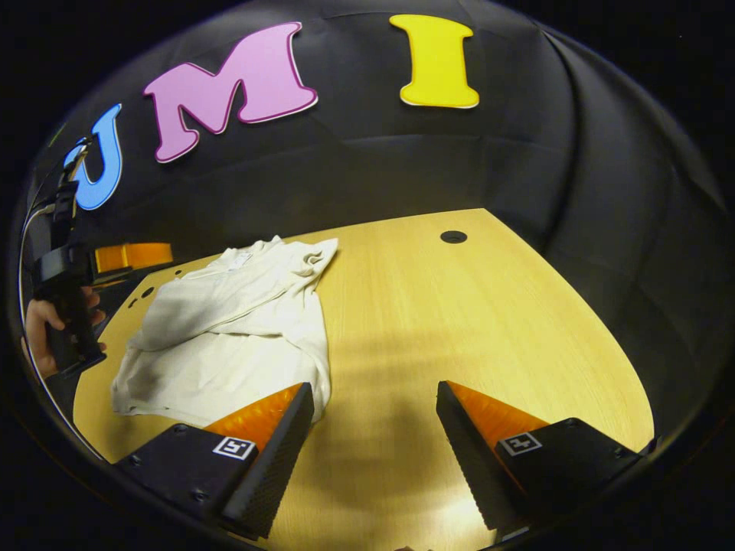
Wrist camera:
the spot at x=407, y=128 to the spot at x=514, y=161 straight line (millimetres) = 287
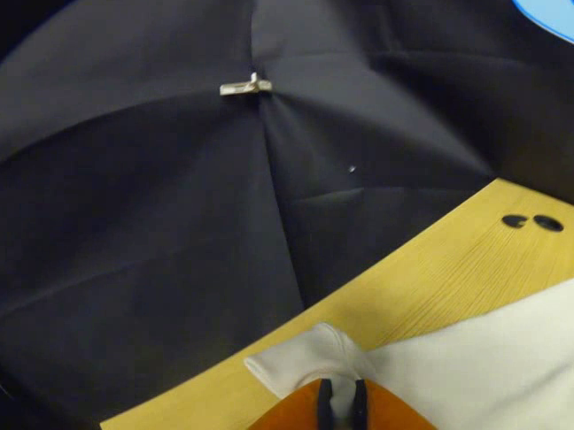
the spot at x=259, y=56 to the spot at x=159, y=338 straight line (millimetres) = 708
